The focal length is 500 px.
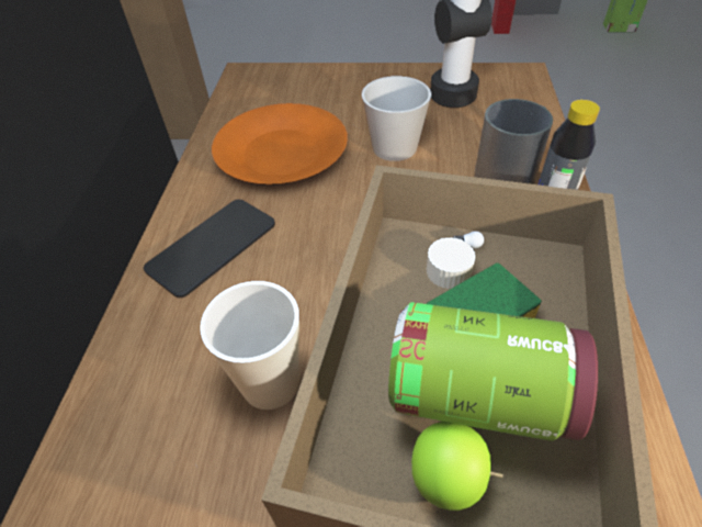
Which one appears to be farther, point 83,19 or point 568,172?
point 83,19

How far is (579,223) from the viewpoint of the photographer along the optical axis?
56.8cm

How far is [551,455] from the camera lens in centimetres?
43.3

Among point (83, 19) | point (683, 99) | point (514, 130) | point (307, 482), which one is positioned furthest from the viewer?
point (683, 99)

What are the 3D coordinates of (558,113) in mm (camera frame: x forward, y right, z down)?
(778, 321, -231)

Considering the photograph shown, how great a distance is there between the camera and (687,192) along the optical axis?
1.852 metres

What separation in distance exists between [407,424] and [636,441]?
0.181 meters

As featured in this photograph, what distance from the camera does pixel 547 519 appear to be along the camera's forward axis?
399 millimetres

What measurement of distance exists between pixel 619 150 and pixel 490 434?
1947 millimetres

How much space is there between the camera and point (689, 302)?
1.529 metres

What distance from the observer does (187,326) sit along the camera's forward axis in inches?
21.27

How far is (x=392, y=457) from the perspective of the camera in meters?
0.437

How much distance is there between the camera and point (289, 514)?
1.184 feet

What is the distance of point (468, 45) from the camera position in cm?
73.9

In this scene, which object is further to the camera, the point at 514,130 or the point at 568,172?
the point at 514,130

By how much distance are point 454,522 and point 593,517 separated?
110mm

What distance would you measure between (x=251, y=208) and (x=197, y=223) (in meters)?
0.071

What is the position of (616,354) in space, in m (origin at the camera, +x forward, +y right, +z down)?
(0.423, 0.223, 0.076)

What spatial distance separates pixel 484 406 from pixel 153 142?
0.883 m

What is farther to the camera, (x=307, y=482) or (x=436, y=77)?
(x=436, y=77)

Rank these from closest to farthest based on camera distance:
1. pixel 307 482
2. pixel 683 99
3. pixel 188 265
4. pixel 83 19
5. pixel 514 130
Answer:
pixel 307 482 → pixel 188 265 → pixel 514 130 → pixel 83 19 → pixel 683 99

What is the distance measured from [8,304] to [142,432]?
317 millimetres

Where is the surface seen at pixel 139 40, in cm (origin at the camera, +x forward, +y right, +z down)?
(187.6, -78.6, -83.1)
